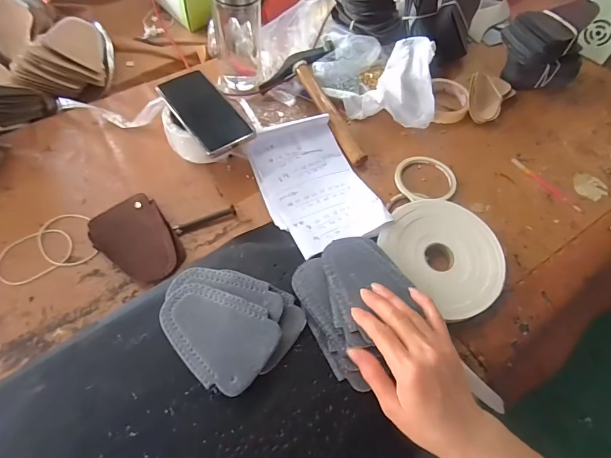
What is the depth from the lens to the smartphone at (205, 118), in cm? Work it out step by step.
Edge pixels: (173, 78), (233, 147)
Physical size across the view ≈ 13.2 cm
Size in pixels = √((233 − 173)² + (147 − 78)²) = 91 px
Focal length ≈ 370 px
Distance = focal length × physical size ÷ size in pixels = 370 × 13.2 ÷ 91 = 53.7 cm
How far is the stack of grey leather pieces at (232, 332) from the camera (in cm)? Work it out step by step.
Edge pixels: (187, 268), (269, 371)
Physical size across the view ≈ 14.5 cm
Size in pixels = √((269 − 187)² + (371 − 268)²) = 132 px
Distance = focal length × physical size ÷ size in pixels = 370 × 14.5 ÷ 132 = 40.6 cm
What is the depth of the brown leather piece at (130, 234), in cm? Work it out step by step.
Edge pixels: (115, 205), (160, 282)
Physical size across the view ≈ 11.4 cm
Size in pixels = √((160 − 115)² + (282 − 205)²) = 89 px
Distance = focal length × physical size ÷ size in pixels = 370 × 11.4 ÷ 89 = 47.4 cm
